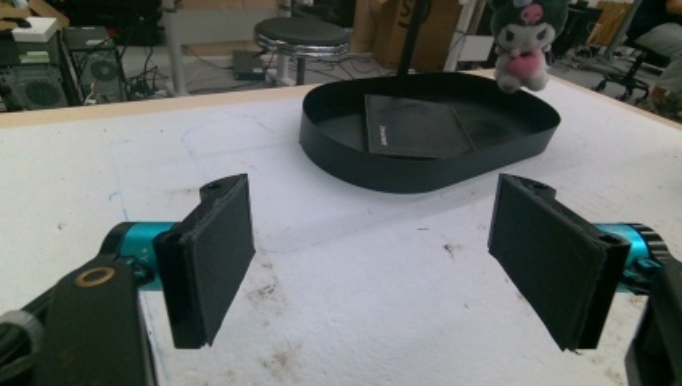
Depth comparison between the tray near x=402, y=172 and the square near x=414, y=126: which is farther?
the square
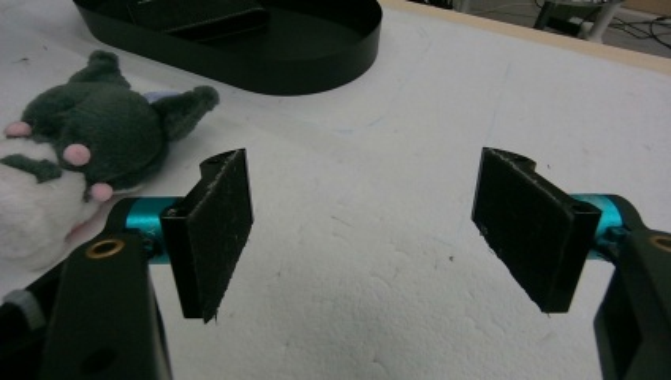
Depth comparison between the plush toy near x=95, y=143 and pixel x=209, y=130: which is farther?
pixel x=209, y=130
